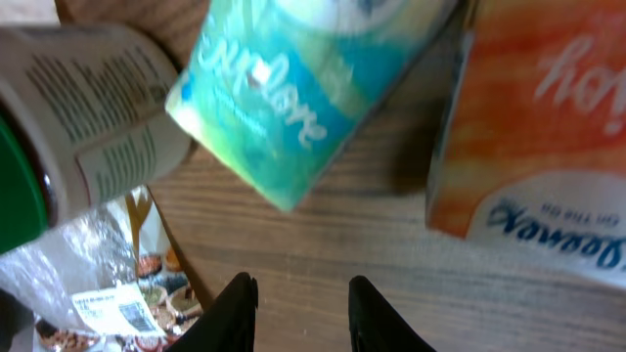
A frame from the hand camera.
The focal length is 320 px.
<question>Which is farther away in this picture, the spot at (30, 44) or the spot at (283, 260)?
A: the spot at (283, 260) B: the spot at (30, 44)</question>
<answer>A: the spot at (283, 260)</answer>
<question>Distance, the spot at (283, 260) to the spot at (102, 118)?
A: 9.4 centimeters B: 37.4 centimeters C: 18.8 centimeters</question>
<answer>A: 9.4 centimeters</answer>
<question>Distance from the spot at (558, 20) to the spot at (316, 267)?
A: 8.1 centimeters B: 11.9 centimeters</question>
<answer>B: 11.9 centimeters</answer>
<question>Is it the case that the spot at (316, 267) is closer to the camera than the spot at (58, 181)?
A: Yes B: No</question>
<answer>B: No</answer>
<question>How much distance separates the camera from the spot at (102, 118)?
A: 6.0 centimeters B: 3.7 centimeters C: 15.8 centimeters D: 9.7 centimeters</question>
<answer>D: 9.7 centimeters</answer>
<question>What depth would a depth sensor at the camera report for the spot at (544, 219)?
A: 4.7 centimeters B: 9.3 centimeters C: 6.6 centimeters D: 13.1 centimeters</question>
<answer>C: 6.6 centimeters</answer>
<question>Find the distance between the spot at (558, 20) and the camera.
A: 3.2 centimeters B: 5.4 centimeters</question>
<answer>B: 5.4 centimeters</answer>
